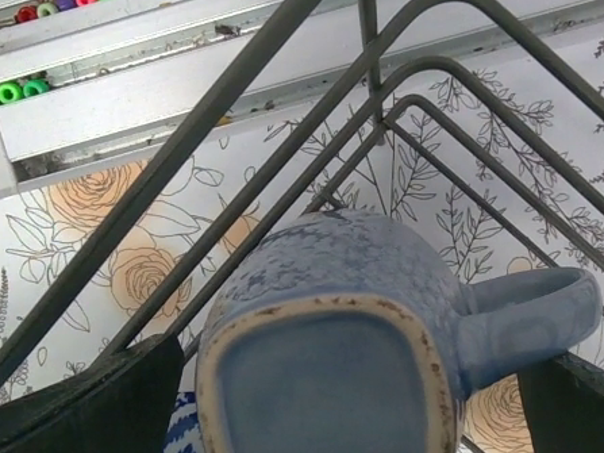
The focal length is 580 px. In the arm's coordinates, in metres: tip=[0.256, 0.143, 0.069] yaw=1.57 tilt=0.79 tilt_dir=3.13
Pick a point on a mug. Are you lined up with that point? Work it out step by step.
Mug: at (354, 344)
Spot straight below the gripper: (342, 348)
Error right in the image ≈ 0.002 m
Error up in the image ≈ 0.011 m
Image right, in the arm's axes = (cos(yaw), sin(yaw)) = (cos(1.57), sin(1.57)) = (0.001, 1.000)
Image up, in the arm's axes = (-sin(yaw), cos(yaw)) = (-1.000, 0.001)
Move = error right · image right + error up · image up = 0.002 · (0.001, 1.000) + 0.011 · (-1.000, 0.001) = (-0.011, 0.002) m
Target = tip + move = (0.256, 0.143) + (-0.011, 0.002) = (0.245, 0.145) m
Length of the move = √((-0.011)² + 0.002²) = 0.011 m
Lined up (within 0.02 m)? 0.011 < 0.02, so yes
